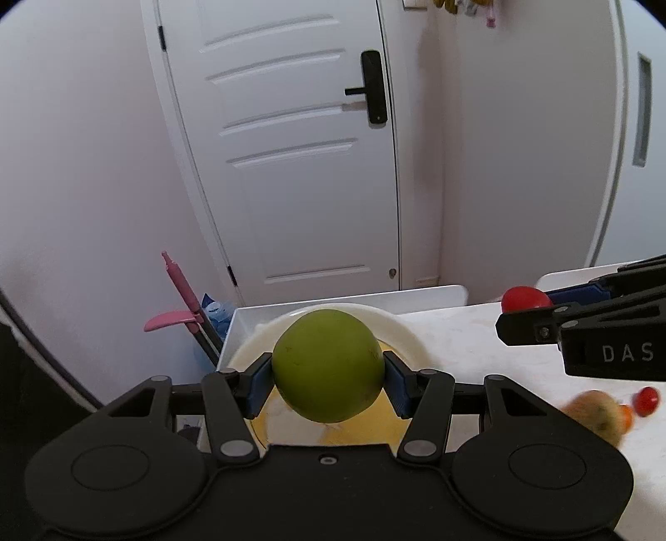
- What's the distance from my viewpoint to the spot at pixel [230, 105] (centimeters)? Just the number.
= 94.1
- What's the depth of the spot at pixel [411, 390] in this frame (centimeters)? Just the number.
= 10.2
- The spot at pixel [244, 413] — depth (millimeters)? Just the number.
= 100
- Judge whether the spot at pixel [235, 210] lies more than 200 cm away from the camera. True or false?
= false
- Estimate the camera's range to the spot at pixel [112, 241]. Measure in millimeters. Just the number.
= 686
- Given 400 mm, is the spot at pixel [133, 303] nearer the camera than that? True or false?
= false
